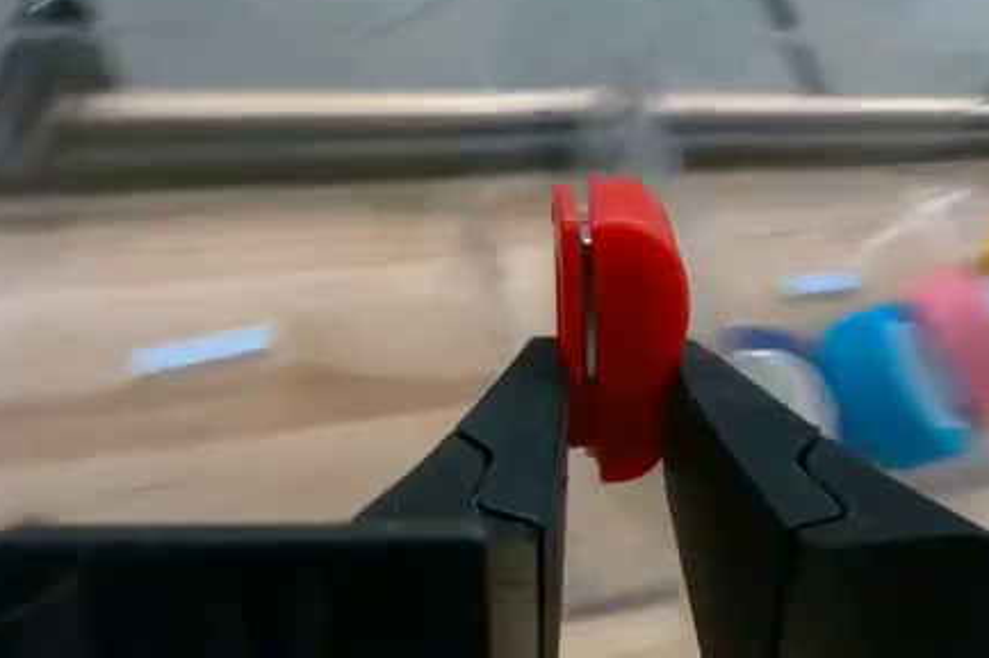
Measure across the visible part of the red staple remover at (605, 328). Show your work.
Physical span ≈ 1.6 cm
Opposite edges: (556, 330), (686, 327)
Apparent span = √((686 − 556)² + (330 − 327)²) = 130 px
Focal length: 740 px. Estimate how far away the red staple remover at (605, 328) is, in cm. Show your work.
Distance = focal length × physical span / apparent span = 740 × 1.6 / 130 = 9.1 cm
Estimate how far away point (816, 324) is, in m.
0.32
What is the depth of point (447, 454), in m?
0.07
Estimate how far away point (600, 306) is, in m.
0.09
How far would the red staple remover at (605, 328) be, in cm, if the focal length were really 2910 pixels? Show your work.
Distance = focal length × physical span / apparent span = 2910 × 1.6 / 130 = 35.8 cm
